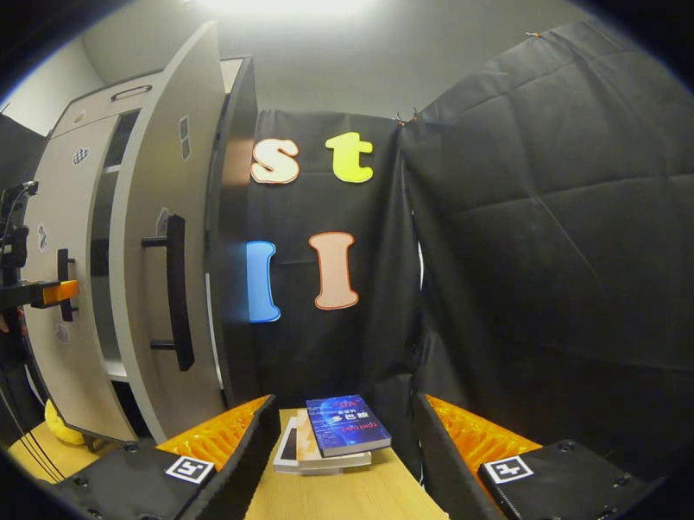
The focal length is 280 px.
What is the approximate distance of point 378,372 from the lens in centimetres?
98.4

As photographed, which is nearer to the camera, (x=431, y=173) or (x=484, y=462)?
(x=484, y=462)

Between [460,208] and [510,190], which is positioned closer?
[510,190]

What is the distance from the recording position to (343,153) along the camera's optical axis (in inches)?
41.74

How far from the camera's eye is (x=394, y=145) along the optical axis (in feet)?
3.667

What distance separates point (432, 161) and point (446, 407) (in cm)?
95.7

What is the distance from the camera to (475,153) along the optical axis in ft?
2.272

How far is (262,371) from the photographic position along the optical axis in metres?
0.898

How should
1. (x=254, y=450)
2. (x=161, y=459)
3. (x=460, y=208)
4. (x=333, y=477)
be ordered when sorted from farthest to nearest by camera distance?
(x=460, y=208) > (x=333, y=477) > (x=254, y=450) > (x=161, y=459)

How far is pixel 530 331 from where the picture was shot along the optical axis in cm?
53.3

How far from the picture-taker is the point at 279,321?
3.061ft

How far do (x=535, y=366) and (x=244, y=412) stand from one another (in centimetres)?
66.4

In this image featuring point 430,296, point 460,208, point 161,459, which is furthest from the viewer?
point 430,296

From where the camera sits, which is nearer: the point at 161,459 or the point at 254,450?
the point at 161,459

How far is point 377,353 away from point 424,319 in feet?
0.758

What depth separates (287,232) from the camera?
38.18 inches

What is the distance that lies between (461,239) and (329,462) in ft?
2.503

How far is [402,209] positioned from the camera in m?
1.076

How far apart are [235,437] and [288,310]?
877 millimetres

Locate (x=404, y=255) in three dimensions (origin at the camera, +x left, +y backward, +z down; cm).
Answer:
(-22.0, -105.0, -2.1)

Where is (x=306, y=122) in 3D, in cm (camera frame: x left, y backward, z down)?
(16.7, -102.9, -66.0)

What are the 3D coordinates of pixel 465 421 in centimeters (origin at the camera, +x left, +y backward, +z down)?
(-5.6, -10.0, 8.4)

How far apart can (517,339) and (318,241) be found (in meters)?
0.741
